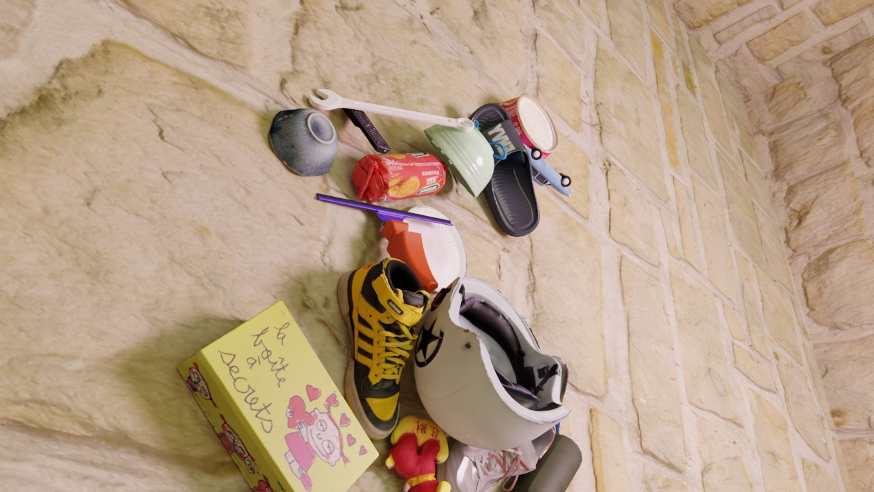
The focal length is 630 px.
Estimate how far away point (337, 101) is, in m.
1.010
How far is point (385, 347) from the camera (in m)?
0.793
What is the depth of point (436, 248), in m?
1.045
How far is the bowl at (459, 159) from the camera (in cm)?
110.3
